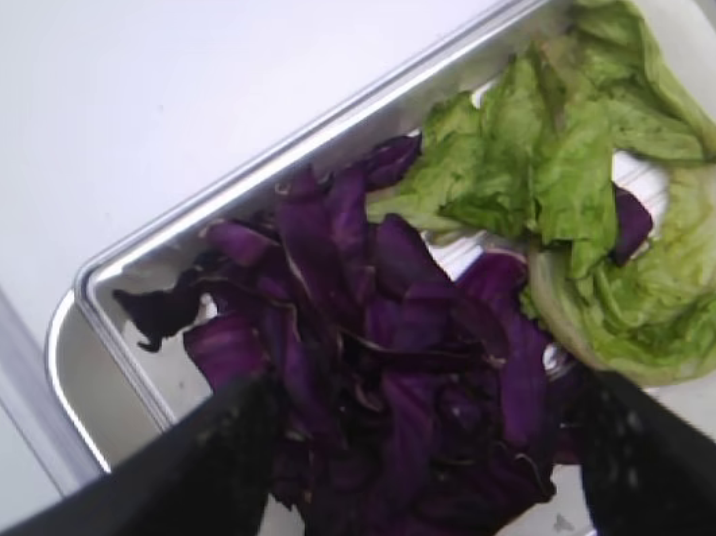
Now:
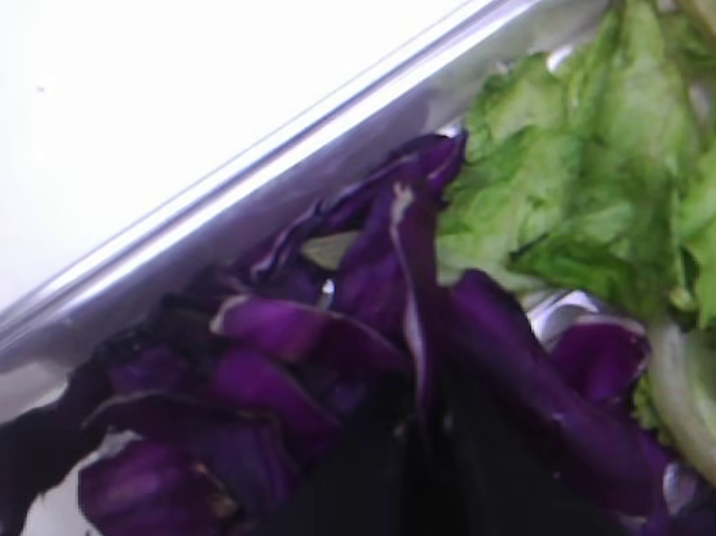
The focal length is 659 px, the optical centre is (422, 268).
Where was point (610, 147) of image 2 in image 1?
[497, 140]
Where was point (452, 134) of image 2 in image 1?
[412, 135]
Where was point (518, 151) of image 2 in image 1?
[446, 146]
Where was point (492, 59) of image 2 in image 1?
[437, 90]
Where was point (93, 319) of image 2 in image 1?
[200, 235]
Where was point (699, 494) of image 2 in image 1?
[568, 365]
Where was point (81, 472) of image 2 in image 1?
[183, 333]
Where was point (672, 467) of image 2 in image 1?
[551, 348]
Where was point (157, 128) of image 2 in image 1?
[232, 134]
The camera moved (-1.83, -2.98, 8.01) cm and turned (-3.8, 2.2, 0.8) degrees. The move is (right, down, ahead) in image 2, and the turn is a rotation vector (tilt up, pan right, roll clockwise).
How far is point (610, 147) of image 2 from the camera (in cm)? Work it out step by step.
Same point in image 1: (497, 140)
Lens distortion: small
With the camera's turn undone = (497, 140) rotated by (3.8, -2.2, -0.8) degrees = (470, 94)
Disparity in x = 470 - 610 = -140 px
Pixels from centre = 470 - 422 = 48 px
Depth = (focal length * move right - pixels from centre * move ahead) / disparity = (659 * (-1.83) - 48 * 8.01) / (-140) = (-1205.97 - 384.48) / (-140) = -1590.45 / (-140) = 11.4 cm
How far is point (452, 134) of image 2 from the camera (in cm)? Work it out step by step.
Same point in image 1: (412, 135)
Lens distortion: small
With the camera's turn undone = (412, 135) rotated by (3.8, -2.2, -0.8) degrees = (384, 89)
Disparity in x = 384 - 452 = -68 px
Pixels from centre = 384 - 422 = -38 px
Depth = (focal length * move right - pixels from centre * move ahead) / disparity = (659 * (-1.83) - (-38) * 8.01) / (-68) = (-1205.97 - (-304.38)) / (-68) = -901.59 / (-68) = 13.3 cm
